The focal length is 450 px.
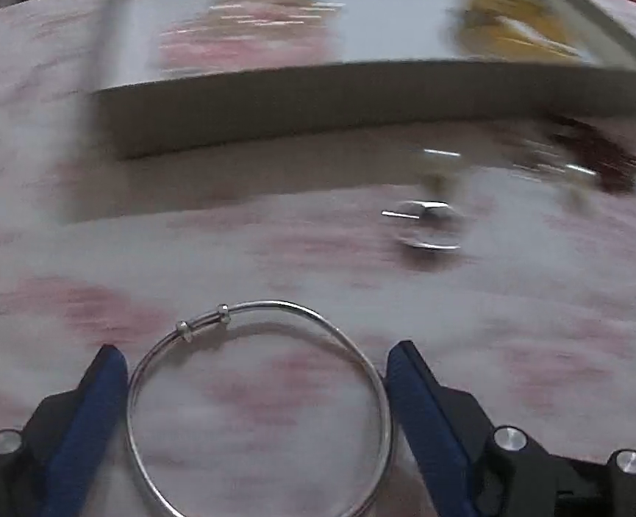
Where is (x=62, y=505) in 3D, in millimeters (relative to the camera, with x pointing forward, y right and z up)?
(60, -42, -43)

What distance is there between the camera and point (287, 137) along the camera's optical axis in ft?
0.58

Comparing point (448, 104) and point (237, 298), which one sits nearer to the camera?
point (237, 298)

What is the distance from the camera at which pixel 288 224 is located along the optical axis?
15.1cm

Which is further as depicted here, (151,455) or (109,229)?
(109,229)

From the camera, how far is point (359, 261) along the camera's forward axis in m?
0.14

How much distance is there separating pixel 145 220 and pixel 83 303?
3.7cm

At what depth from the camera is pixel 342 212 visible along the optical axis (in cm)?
15.6

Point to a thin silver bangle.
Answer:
(143, 473)

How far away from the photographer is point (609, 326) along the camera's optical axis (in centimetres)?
13.6

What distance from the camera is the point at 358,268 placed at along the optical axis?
14.3 cm

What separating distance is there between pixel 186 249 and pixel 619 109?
0.24 meters

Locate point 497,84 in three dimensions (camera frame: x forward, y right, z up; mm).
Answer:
(176, 80, 74)

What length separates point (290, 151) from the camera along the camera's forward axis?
17.2 centimetres

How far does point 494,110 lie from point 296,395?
6.05 inches

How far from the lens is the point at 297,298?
5.31 inches

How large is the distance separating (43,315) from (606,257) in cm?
20.5
